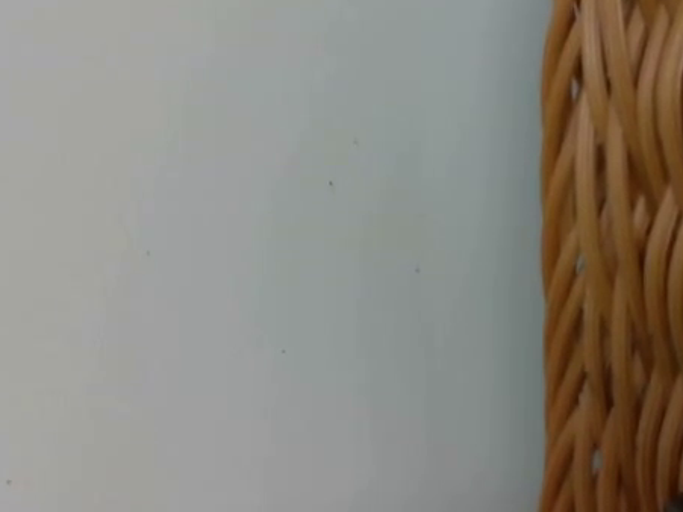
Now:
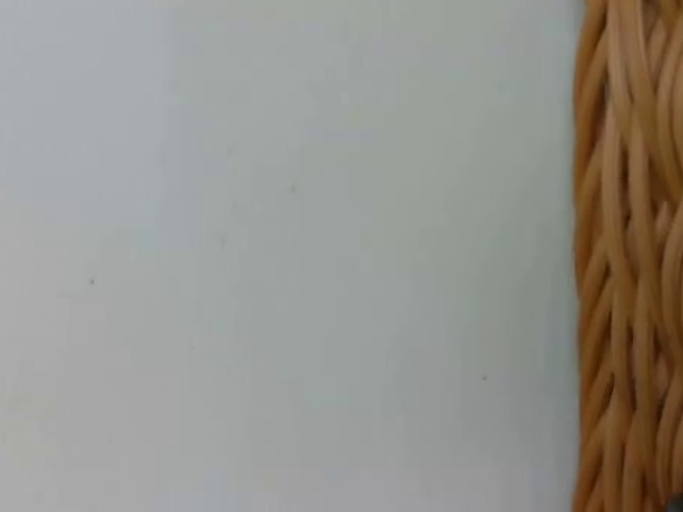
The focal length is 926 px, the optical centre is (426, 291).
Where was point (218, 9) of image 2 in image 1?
out of view
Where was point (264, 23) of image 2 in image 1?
out of view
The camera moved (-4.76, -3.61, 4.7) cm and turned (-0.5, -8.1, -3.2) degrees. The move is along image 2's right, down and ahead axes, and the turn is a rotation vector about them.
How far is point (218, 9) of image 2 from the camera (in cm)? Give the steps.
Match in image 1: out of view, so can't triangulate
Estimated depth ≈ 15.3 cm
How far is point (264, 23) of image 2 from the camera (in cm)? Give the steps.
Match in image 1: out of view, so can't triangulate
Estimated depth ≈ 15.6 cm
